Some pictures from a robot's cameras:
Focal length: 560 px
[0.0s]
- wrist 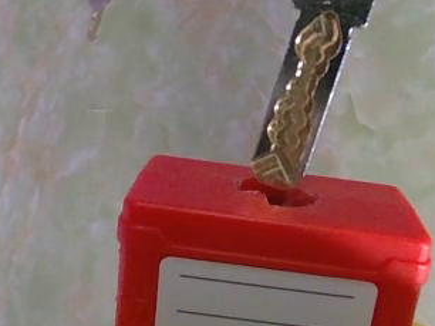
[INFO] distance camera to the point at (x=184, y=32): 37.9 cm
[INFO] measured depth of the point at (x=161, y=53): 38.5 cm
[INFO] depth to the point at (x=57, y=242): 39.0 cm
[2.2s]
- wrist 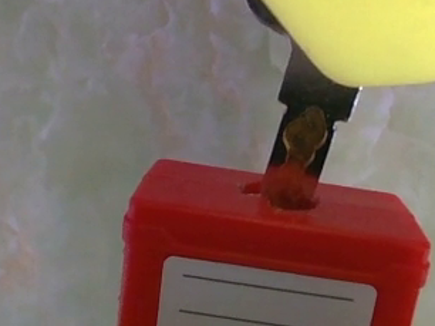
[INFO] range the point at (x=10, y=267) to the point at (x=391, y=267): 25.1 cm
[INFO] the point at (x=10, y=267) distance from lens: 28.2 cm
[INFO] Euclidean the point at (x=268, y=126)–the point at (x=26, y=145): 13.5 cm
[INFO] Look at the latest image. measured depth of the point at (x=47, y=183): 28.4 cm
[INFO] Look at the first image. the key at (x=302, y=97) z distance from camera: 7.0 cm
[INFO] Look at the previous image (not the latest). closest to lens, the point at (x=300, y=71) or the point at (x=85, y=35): the point at (x=300, y=71)
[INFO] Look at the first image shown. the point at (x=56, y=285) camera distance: 37.9 cm
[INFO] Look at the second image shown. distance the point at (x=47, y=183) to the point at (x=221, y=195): 22.8 cm
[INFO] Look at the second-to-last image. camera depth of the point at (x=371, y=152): 28.1 cm
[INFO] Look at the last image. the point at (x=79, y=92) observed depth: 28.8 cm
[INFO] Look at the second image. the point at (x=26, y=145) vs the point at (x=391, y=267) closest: the point at (x=391, y=267)
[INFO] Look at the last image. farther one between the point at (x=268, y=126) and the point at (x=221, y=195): the point at (x=268, y=126)
